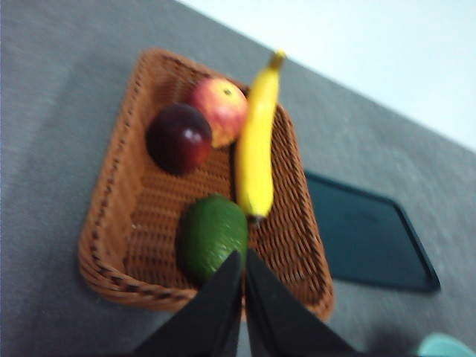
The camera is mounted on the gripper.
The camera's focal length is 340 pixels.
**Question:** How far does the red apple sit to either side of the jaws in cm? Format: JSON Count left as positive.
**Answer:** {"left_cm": 2.5}

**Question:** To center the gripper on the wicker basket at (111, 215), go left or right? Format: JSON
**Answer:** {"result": "left"}

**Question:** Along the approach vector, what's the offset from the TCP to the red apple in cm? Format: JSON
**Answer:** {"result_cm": 24.8}

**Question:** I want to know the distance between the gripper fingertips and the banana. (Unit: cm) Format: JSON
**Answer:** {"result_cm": 26.4}

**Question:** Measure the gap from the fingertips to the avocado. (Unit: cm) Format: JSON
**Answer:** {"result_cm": 14.4}

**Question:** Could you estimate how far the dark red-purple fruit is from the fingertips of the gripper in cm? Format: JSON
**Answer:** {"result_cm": 20.7}

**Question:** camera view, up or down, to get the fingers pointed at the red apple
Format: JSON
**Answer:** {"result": "up"}

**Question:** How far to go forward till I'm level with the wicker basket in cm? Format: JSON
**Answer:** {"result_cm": 10.3}

